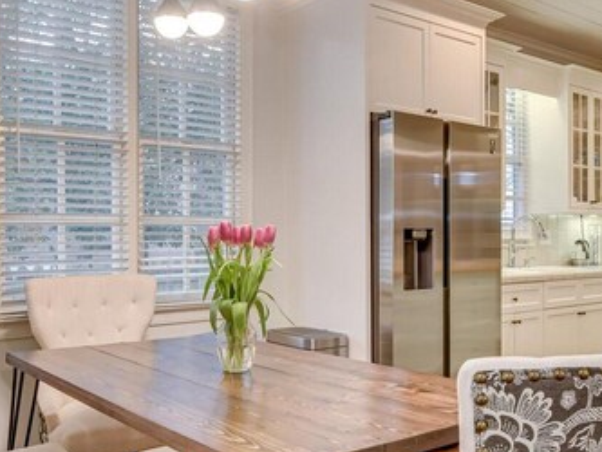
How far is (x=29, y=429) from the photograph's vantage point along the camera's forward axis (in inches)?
111

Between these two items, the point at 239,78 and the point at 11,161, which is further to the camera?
the point at 239,78

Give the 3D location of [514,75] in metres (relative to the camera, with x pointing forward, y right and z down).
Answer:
(4.96, 1.60, -1.13)

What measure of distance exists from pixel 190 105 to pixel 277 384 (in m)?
2.14

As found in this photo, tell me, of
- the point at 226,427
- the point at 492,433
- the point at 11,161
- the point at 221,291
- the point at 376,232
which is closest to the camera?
the point at 492,433

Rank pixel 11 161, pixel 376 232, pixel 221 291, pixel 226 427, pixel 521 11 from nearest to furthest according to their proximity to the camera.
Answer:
pixel 226 427 → pixel 221 291 → pixel 11 161 → pixel 376 232 → pixel 521 11

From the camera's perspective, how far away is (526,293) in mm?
4482

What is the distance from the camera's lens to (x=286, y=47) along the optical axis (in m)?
4.05

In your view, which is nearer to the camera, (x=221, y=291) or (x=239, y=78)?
(x=221, y=291)

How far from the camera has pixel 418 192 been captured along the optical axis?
11.9 ft

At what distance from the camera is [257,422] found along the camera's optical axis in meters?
1.49

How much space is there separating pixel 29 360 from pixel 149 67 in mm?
1772

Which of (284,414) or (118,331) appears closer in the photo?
(284,414)

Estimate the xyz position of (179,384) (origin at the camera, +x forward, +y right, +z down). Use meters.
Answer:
(1.88, -0.35, 0.45)

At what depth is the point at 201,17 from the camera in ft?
7.48

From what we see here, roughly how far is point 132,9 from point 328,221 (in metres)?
1.55

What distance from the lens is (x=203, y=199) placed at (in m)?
3.68

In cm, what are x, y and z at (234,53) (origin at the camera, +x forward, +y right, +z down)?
(379, -39, -99)

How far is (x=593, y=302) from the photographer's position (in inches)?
197

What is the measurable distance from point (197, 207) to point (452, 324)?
1.60 m

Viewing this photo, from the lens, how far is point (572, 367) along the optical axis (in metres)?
0.89

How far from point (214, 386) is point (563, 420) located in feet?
3.81

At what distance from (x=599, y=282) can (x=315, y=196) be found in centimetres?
256
